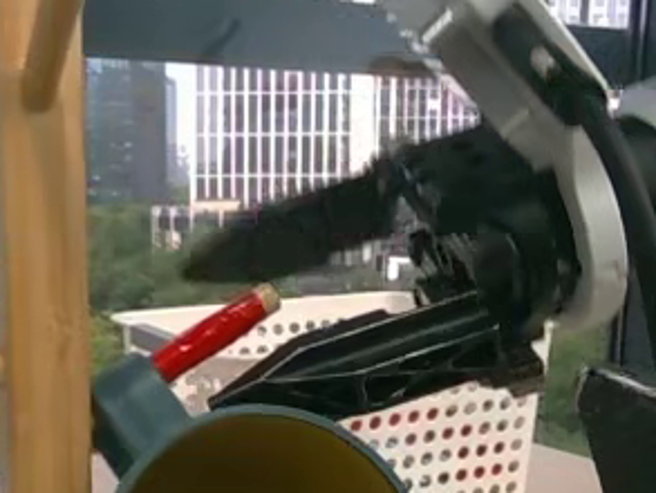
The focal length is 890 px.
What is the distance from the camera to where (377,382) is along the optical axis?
230 mm

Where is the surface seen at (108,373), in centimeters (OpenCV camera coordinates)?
(-5.2, 3.0, 20.4)

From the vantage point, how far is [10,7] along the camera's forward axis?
18.2 centimetres

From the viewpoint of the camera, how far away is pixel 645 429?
3.58 inches

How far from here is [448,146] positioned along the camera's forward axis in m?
0.265

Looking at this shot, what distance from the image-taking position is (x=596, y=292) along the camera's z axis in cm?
23.6

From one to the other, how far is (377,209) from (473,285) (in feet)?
0.155

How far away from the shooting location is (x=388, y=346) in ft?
0.760

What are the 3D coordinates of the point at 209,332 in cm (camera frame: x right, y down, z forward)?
(-3.0, 2.2, 22.1)

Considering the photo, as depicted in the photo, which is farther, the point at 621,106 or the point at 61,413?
the point at 621,106

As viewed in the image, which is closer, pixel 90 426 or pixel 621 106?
pixel 90 426

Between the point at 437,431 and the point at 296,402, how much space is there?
375 millimetres

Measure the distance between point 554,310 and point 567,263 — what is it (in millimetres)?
13

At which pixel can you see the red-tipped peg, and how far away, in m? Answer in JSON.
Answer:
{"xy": [213, 332], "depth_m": 0.222}

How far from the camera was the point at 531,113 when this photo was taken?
0.750ft

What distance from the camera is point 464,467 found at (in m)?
0.610

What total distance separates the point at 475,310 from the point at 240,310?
0.062 metres
